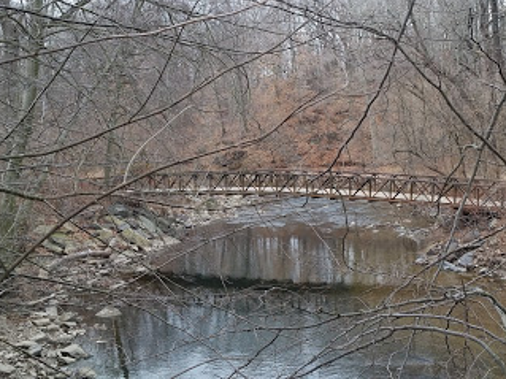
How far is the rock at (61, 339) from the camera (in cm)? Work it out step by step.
Opposite edges: (48, 339), (75, 337)
True size ≈ 38.7 cm
Size in pixels = √((75 − 48)² + (339 − 337)²) = 27 px
Focal length ≈ 610 px
Depth = focal length × true size ÷ size in pixels = 610 × 38.7 ÷ 27 = 874.3 cm
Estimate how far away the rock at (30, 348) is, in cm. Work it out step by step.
Opposite edges: (15, 343), (41, 352)
True size ≈ 37.0 cm
Size in pixels = √((41 − 15)² + (352 − 343)²) = 28 px
Depth = focal length × true size ÷ size in pixels = 610 × 37.0 ÷ 28 = 806.1 cm
